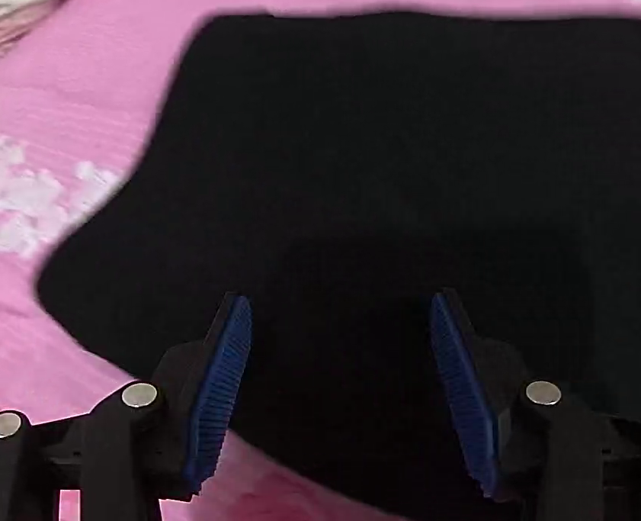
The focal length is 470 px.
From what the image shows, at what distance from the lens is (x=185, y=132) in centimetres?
18.7

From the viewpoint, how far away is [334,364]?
0.140m

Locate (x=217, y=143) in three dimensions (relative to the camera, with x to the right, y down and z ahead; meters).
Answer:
(-0.041, -0.045, 0.180)

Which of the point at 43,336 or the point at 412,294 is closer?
the point at 412,294

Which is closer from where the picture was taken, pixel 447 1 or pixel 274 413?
pixel 274 413

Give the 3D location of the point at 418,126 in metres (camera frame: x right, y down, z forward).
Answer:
(0.036, -0.048, 0.163)

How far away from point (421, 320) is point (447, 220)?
3.4cm

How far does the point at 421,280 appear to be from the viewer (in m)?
0.142

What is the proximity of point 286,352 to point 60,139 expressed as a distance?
0.200 meters

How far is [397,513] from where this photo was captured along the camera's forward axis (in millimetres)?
123

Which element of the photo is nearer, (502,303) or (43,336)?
(502,303)

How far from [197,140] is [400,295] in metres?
0.104

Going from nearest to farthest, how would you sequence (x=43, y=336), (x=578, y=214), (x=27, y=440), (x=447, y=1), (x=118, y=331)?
(x=27, y=440) → (x=578, y=214) → (x=118, y=331) → (x=43, y=336) → (x=447, y=1)

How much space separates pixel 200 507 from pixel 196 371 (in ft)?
0.254

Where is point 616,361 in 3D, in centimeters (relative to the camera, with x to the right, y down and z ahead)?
(8.5, 3.3, 11.6)

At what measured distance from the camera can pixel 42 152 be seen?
0.243 meters

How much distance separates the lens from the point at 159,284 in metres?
0.163

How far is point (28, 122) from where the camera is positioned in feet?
0.875

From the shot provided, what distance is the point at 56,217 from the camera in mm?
213

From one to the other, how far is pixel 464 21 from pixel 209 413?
187mm

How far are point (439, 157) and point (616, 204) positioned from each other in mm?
64

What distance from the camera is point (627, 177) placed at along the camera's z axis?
13.7 centimetres

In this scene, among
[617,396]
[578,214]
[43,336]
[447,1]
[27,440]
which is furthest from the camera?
[447,1]
